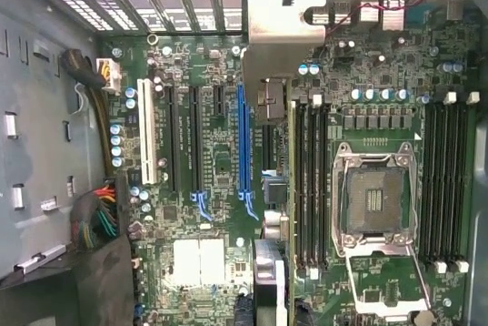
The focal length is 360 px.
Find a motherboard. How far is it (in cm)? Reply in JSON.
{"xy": [378, 95], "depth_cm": 30.9}
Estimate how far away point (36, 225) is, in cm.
21.1
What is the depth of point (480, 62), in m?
0.304
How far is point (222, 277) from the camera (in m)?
0.323
